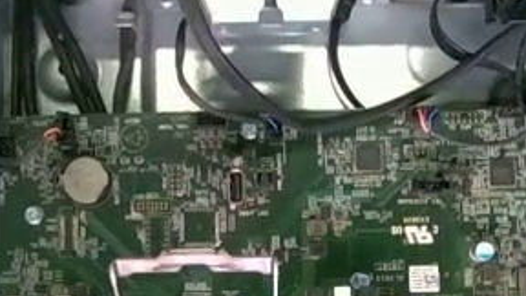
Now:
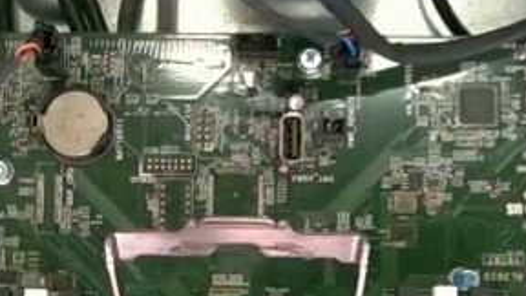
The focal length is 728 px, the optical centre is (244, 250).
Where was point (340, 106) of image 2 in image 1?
[271, 162]
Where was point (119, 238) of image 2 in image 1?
[118, 262]
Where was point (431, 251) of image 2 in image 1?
[338, 261]
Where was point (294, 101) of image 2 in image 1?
[237, 160]
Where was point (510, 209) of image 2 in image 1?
[393, 230]
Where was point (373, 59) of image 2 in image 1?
[291, 130]
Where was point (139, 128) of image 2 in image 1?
[130, 181]
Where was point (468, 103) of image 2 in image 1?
[362, 156]
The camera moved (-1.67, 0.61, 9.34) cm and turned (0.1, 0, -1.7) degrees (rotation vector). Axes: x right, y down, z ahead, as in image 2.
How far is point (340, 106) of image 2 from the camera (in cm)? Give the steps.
Same point in image 1: (271, 162)
Lens distortion: small
Without the rotation = (271, 162) rotated by (-0.1, 0, 1.7) degrees = (274, 164)
Disparity in x = 274 - 340 = -66 px
Pixels from centre = 274 - 244 = 30 px
Depth = (focal length * move right - pixels from centre * move ahead) / disparity = (728 * (-1.67) - 30 * 9.34) / (-66) = (-1215.76 - 280.2) / (-66) = -1495.96 / (-66) = 22.7 cm
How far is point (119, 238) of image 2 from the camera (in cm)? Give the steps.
Same point in image 1: (118, 262)
Lens distortion: small
Without the rotation = (118, 262) rotated by (-0.1, 0, 1.7) degrees = (118, 260)
Disparity in y = 260 - 238 = 22 px
Pixels from centre = 260 - 250 = 10 px
Depth = (focal length * move down - pixels from centre * move ahead) / disparity = (728 * 0.61 - 10 * 9.34) / 22 = (444.08 - 93.4) / 22 = 350.68 / 22 = 15.9 cm
